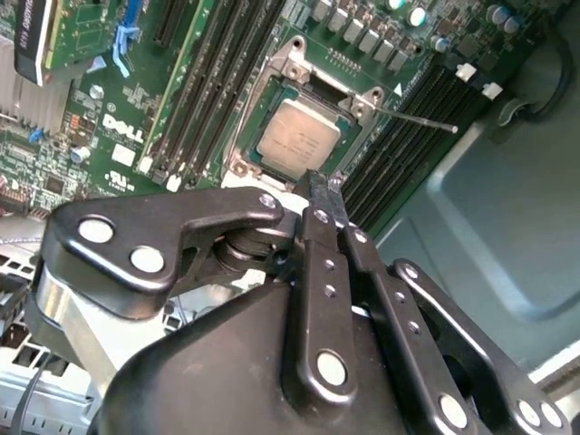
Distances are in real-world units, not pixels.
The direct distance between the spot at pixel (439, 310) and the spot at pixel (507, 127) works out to 15 centimetres.
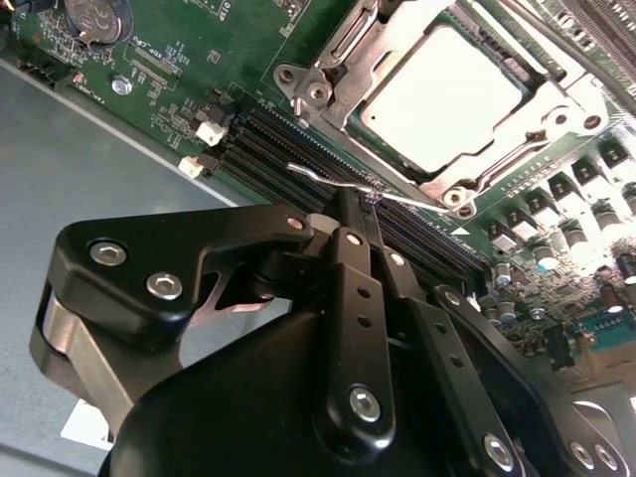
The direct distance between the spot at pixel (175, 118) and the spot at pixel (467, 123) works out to 12 centimetres.
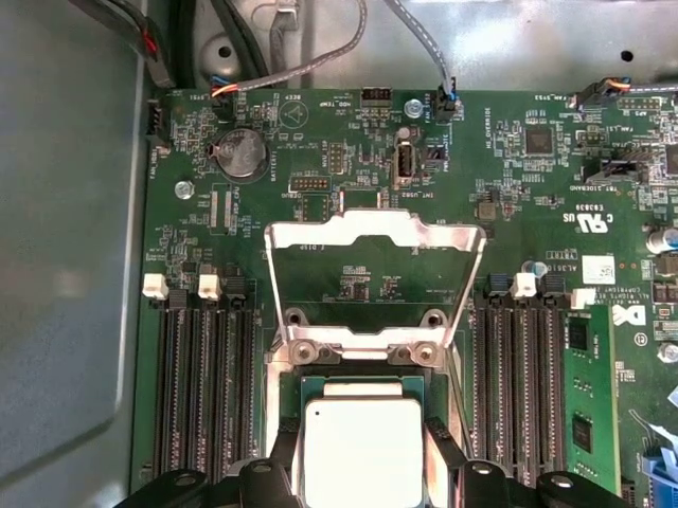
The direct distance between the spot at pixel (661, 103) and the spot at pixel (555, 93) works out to 4 centimetres.
